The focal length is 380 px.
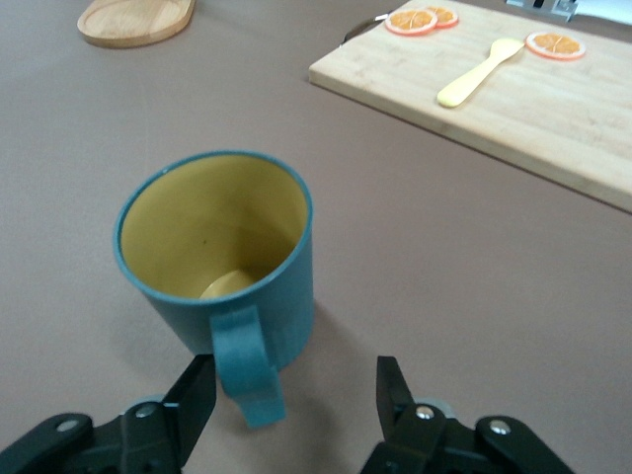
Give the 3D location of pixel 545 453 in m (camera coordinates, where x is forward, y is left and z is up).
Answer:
(0.093, -0.056, -0.052)

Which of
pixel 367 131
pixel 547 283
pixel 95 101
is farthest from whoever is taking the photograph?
pixel 95 101

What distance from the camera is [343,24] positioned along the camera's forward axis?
48.4cm

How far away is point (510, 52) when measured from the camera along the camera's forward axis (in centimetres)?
38.3

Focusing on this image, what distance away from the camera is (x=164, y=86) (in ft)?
1.31

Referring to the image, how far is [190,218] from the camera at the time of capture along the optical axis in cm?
20.0

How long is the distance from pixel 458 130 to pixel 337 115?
111 millimetres

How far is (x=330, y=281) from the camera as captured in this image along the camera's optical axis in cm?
24.9

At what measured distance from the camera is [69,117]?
1.217 feet

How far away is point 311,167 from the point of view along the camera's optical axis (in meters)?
0.32

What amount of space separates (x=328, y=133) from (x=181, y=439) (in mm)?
280

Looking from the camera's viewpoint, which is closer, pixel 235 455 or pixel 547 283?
pixel 235 455

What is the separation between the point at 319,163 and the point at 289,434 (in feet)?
0.68

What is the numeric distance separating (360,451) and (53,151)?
0.35 metres

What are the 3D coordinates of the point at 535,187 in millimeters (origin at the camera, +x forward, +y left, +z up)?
(298, -170, 42)

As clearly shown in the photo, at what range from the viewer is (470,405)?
0.20 meters

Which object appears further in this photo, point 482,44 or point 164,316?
point 482,44
